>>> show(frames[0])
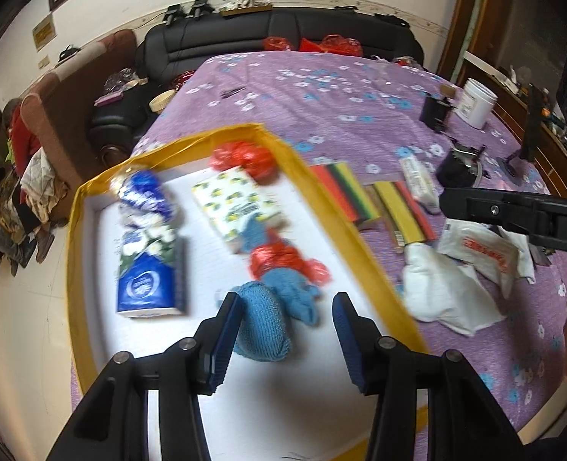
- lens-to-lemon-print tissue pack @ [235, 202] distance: 0.194m
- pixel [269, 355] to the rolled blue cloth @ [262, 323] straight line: 0.019m
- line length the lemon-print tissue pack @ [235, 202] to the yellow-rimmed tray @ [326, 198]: 0.076m
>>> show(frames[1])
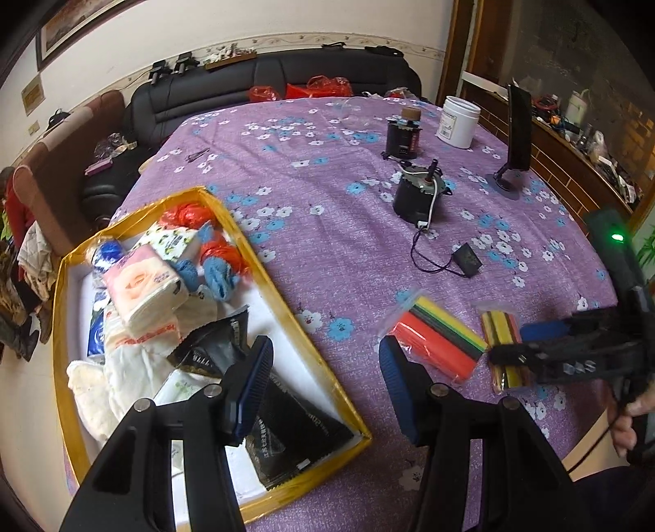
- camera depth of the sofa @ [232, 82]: 1.024m
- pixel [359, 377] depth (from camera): 0.189m
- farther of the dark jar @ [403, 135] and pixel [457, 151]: Pixel [457, 151]
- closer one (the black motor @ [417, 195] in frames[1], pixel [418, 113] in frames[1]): The black motor @ [417, 195] in frames[1]
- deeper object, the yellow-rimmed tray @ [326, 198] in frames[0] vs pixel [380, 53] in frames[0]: Pixel [380, 53] in frames[0]
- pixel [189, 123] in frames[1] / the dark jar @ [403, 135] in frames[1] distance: 0.547m
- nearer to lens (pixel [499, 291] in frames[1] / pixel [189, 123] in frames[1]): Pixel [499, 291] in frames[1]
